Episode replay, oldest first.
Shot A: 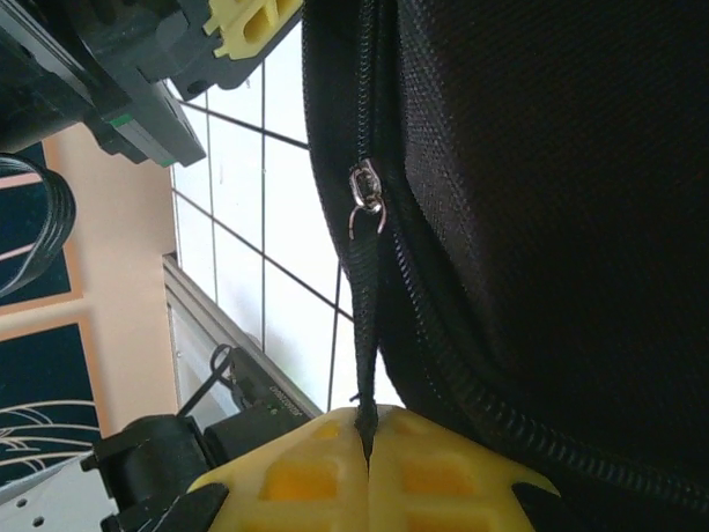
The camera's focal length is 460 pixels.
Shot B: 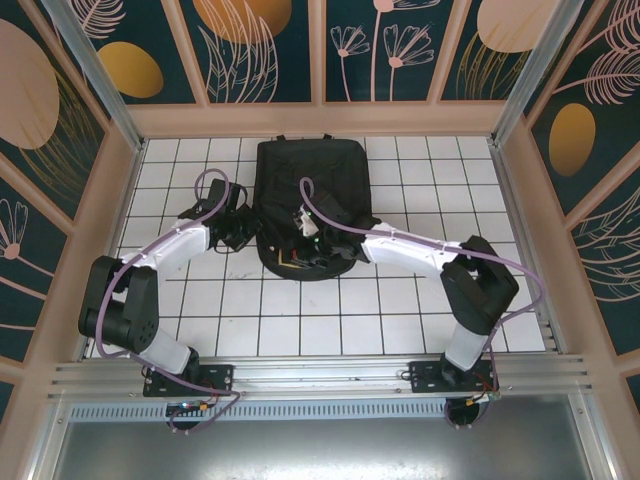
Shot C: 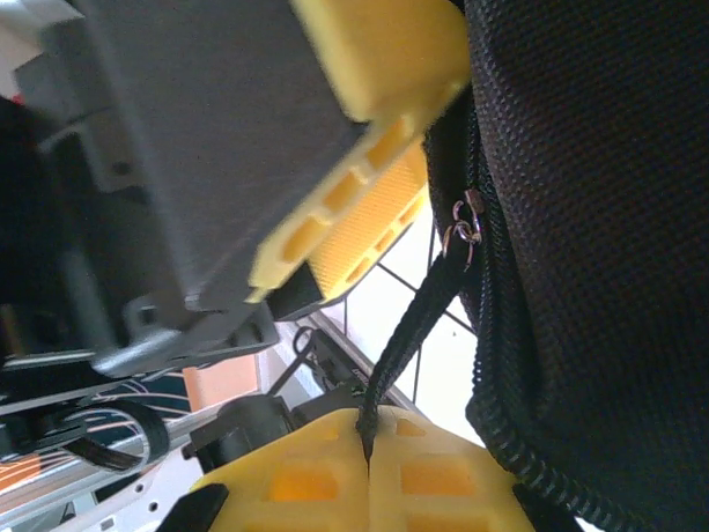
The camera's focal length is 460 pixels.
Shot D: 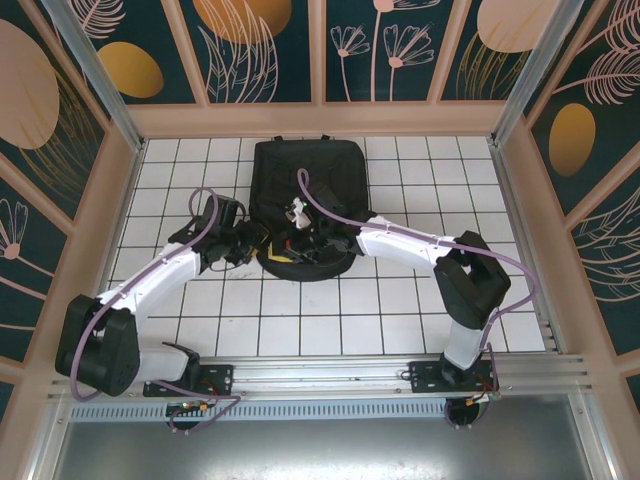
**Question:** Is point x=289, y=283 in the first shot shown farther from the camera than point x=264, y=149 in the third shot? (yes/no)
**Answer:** yes

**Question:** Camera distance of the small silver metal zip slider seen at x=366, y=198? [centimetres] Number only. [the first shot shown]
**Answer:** 8.8

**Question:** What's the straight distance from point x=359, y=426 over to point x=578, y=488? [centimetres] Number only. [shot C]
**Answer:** 3.6

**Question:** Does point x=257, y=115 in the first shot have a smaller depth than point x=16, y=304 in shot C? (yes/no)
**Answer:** no

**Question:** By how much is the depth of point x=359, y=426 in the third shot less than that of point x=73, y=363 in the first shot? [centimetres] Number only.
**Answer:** 50.5

